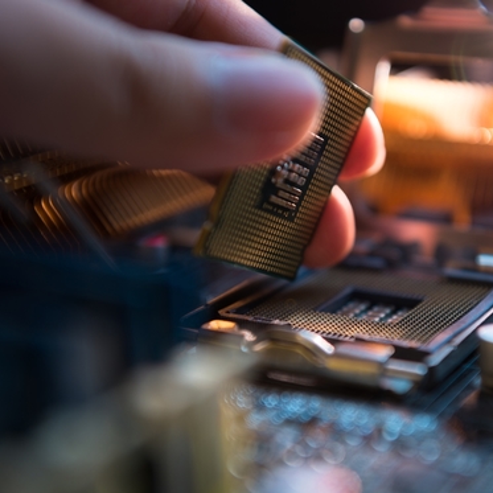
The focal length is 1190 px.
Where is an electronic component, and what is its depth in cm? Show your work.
Pixel: (286, 188)
Endpoints: (235, 262), (352, 85)
Apparent size = √((352 - 235)² + (262 - 85)²) = 212 px
Physical size ≈ 3.7 cm
Depth = focal length × physical size / apparent size = 1190 × 3.7 / 212 = 20.8 cm
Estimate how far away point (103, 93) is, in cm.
15.6
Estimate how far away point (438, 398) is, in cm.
18.1
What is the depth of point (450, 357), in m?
0.188
